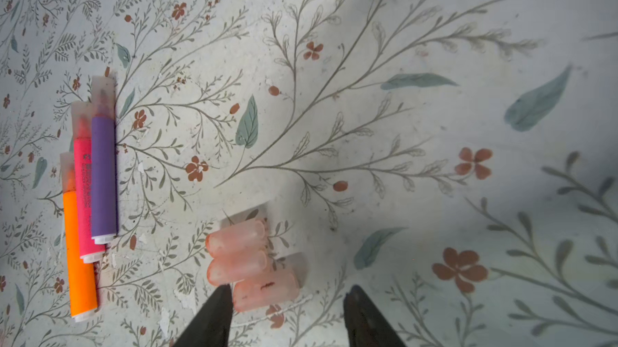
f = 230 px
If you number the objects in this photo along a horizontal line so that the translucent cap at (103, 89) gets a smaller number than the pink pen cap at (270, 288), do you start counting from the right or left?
left

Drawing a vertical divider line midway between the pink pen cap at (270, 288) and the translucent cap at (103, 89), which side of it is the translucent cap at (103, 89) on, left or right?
left

